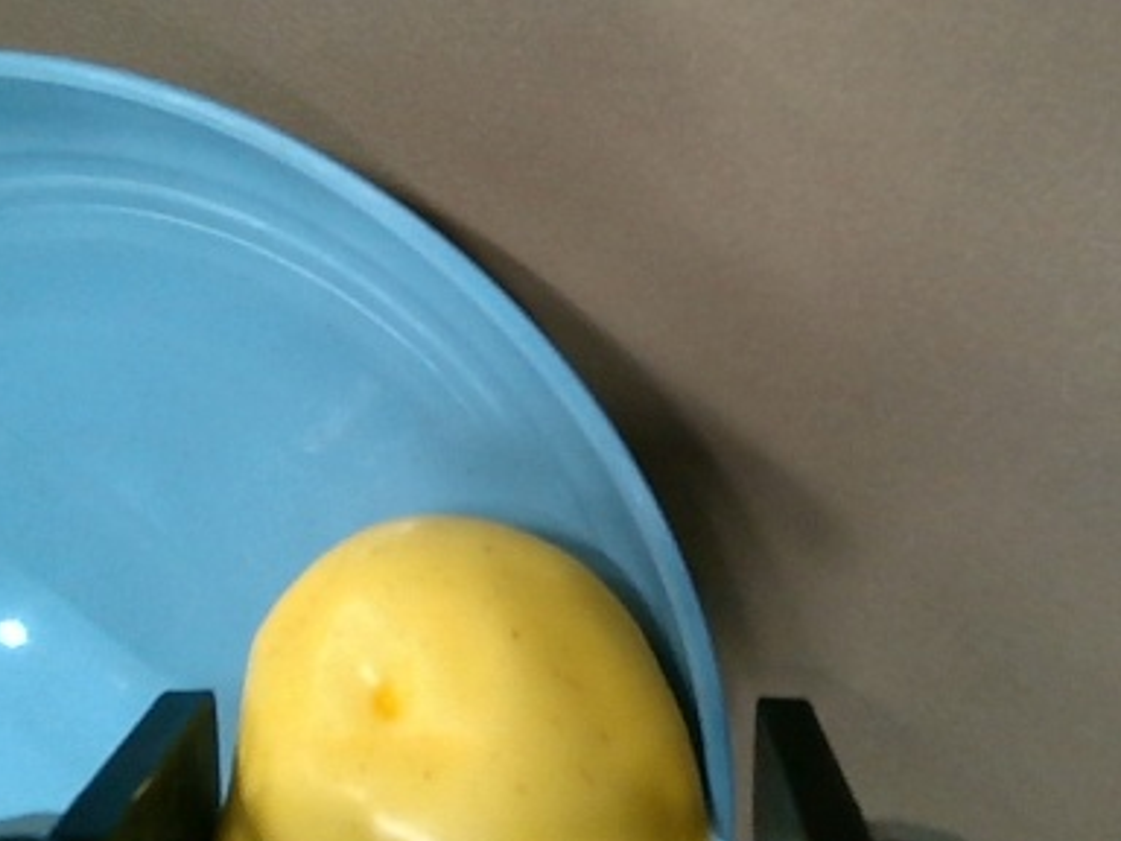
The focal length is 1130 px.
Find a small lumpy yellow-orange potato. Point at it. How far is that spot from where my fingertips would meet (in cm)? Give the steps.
Where the fingertips would meet: pixel (493, 740), depth ≈ 16.4 cm
Small lumpy yellow-orange potato: pixel (462, 824), depth ≈ 12.9 cm
Ahead = object depth - fingertip depth = 12.9 - 16.4 = -3.5 cm
Right of the fingertips ≈ -0.1 cm
Down from the fingertips ≈ -0.3 cm
Total distance = √(ahead² + right² + down²) = √((-3.5)² + (-0.1)² + (-0.3)²) = 3.5 cm
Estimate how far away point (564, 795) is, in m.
0.130
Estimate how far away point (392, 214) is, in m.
0.151
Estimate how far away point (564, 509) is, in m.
0.155
